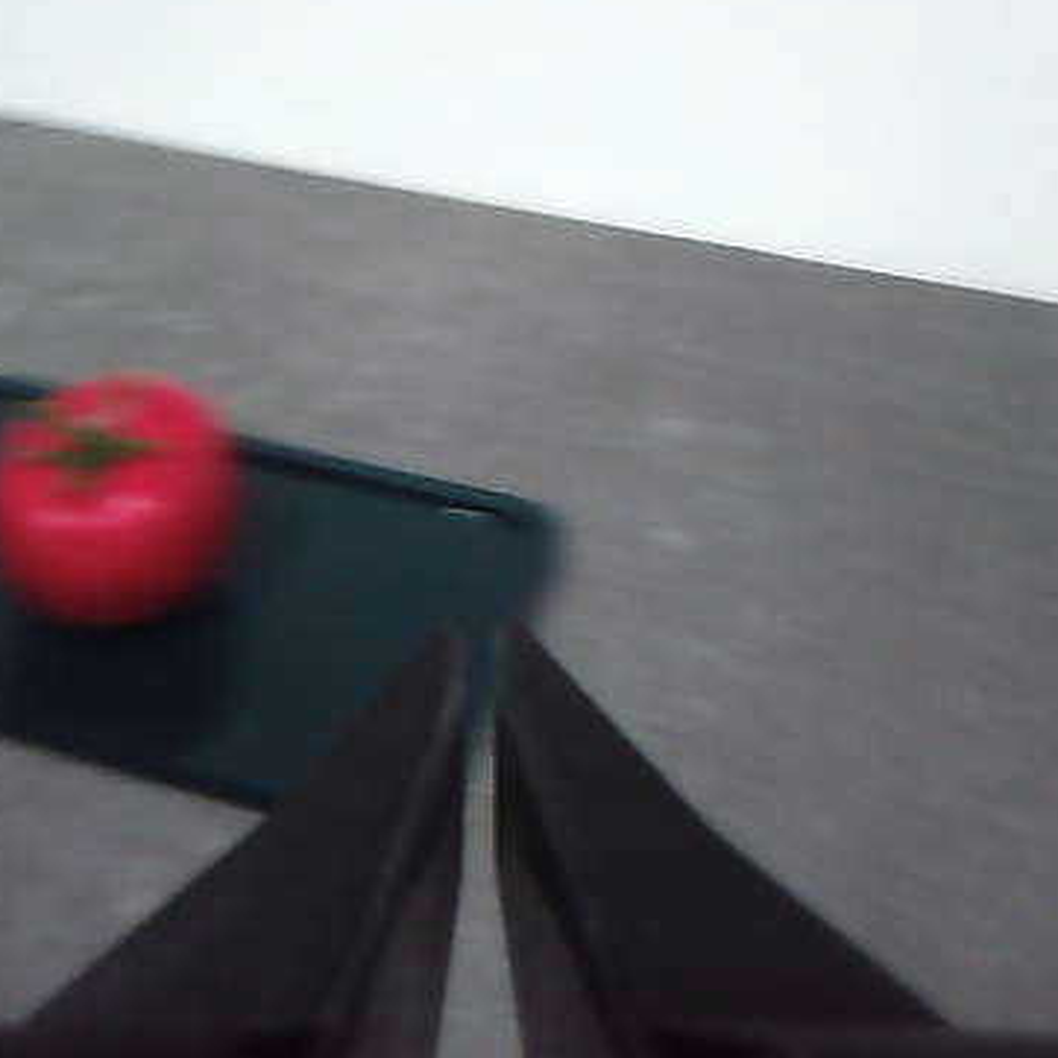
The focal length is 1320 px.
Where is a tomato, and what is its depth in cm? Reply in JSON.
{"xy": [106, 496], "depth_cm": 40.7}
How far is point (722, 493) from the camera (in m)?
0.532
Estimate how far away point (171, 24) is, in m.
0.778
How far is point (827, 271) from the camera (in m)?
0.724
